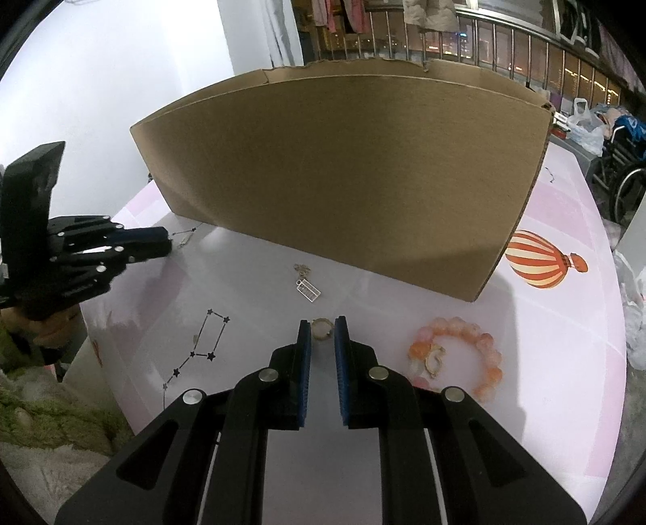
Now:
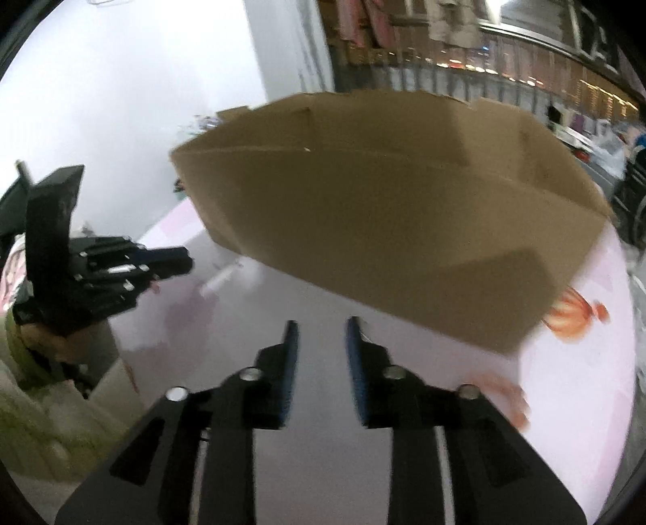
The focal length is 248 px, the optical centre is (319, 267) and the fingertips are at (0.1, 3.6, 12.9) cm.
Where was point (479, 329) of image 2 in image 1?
[442, 279]
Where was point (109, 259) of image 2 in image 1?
[87, 239]
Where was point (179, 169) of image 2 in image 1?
[139, 142]
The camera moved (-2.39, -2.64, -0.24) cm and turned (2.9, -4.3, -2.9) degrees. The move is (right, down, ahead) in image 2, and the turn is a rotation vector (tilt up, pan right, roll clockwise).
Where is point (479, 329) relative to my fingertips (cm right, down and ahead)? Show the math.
Same point in image 1: (442, 279)
Lens distortion: too large to triangulate
Estimated depth ≈ 12.5 cm
Right of the camera ≈ 9.7 cm
Down from the camera ≈ 3.8 cm
From the fingertips = (right, down, depth) - fingertips = (9.7, 3.8, 12.5) - (0.1, 3.6, 12.9) = (9.6, 0.2, -0.4) cm
Between the fingers? no
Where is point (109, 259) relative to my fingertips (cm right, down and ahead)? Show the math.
Same point in image 1: (87, 239)
Lens distortion: too large to triangulate
Estimated depth ≈ 17.2 cm
Right of the camera ≈ -19.9 cm
Down from the camera ≈ -0.8 cm
From the fingertips = (right, down, depth) - fingertips = (-19.9, -0.8, 17.2) - (0.1, 3.6, 12.9) = (-20.0, -4.4, 4.3) cm
Between the fingers? no
